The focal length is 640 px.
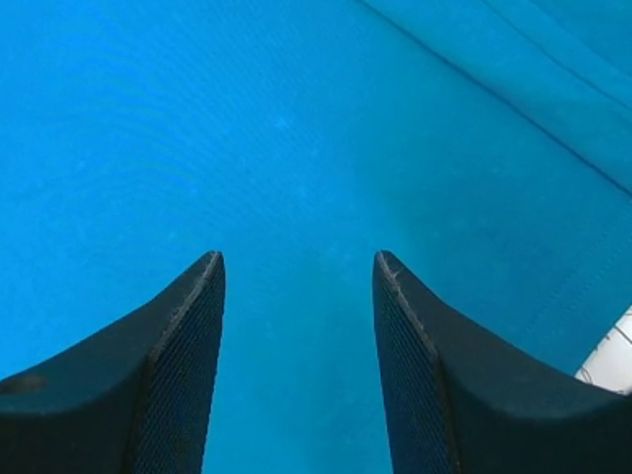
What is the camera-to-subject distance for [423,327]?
9.9 centimetres

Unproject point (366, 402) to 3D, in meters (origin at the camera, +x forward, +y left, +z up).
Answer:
(0.239, -0.018, -0.060)

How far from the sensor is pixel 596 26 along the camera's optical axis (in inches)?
8.08

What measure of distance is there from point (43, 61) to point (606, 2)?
229 millimetres

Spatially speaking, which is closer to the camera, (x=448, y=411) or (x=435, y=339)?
(x=448, y=411)

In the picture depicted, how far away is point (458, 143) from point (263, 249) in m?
0.083

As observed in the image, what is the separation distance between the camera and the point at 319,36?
237 mm

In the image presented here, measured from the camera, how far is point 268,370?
0.251 meters

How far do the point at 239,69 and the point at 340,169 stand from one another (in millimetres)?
58

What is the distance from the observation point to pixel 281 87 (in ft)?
0.798

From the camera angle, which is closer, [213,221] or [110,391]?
[110,391]

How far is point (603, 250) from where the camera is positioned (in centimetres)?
21.1

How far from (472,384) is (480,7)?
174mm

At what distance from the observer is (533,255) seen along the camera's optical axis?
0.714 ft

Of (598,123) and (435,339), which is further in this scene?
(598,123)

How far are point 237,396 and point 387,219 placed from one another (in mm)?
91

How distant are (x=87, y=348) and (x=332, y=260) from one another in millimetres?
154

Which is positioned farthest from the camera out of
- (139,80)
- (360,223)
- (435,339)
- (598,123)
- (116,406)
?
(139,80)

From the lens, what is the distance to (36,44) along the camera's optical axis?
0.913ft

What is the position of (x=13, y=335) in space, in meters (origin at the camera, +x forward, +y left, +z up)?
(0.289, 0.136, -0.044)

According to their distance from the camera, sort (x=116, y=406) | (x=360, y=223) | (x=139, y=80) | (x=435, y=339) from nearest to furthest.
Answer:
(x=116, y=406), (x=435, y=339), (x=360, y=223), (x=139, y=80)

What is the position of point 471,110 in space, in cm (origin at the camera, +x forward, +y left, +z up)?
(22.2, -5.4, 4.4)

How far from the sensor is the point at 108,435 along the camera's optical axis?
6.5 cm
